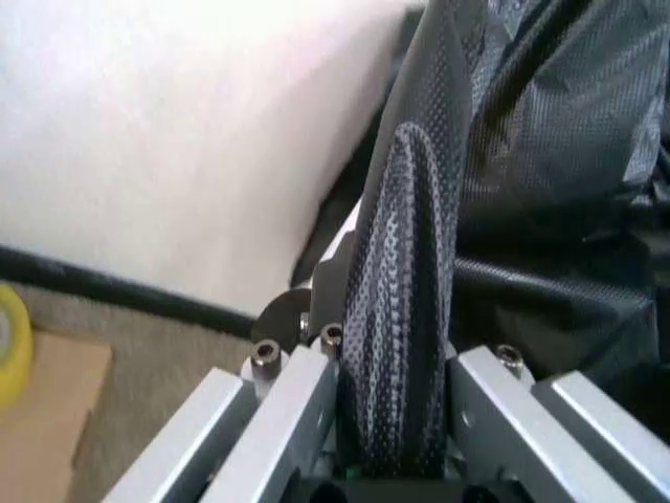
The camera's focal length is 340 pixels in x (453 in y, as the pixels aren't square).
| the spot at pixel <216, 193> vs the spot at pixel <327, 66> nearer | the spot at pixel <327, 66> |
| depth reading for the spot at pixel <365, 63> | 35 cm |
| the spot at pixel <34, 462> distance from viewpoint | 36 cm |
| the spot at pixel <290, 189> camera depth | 43 cm |
